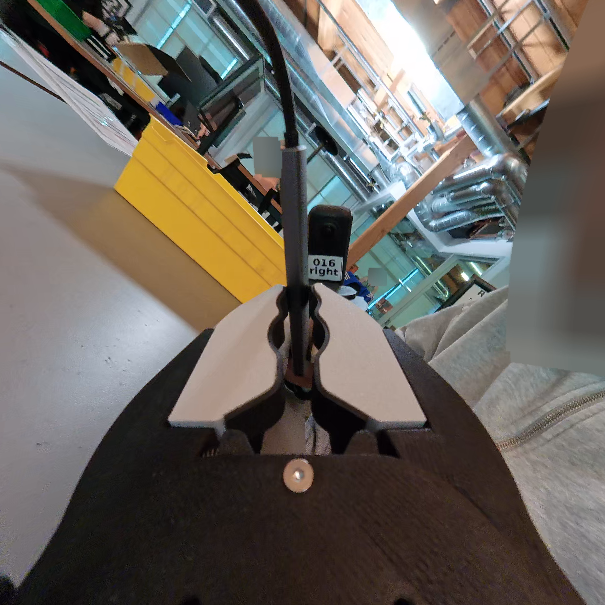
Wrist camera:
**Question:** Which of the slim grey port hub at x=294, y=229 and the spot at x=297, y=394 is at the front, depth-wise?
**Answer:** slim grey port hub at x=294, y=229

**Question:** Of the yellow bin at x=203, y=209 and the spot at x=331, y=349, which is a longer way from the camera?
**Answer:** yellow bin at x=203, y=209

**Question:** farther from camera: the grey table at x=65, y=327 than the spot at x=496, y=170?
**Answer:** no

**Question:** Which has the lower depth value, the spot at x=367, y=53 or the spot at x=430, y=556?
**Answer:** spot at x=430, y=556

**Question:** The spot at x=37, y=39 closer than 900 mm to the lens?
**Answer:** no

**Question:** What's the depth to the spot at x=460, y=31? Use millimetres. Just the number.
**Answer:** 2467

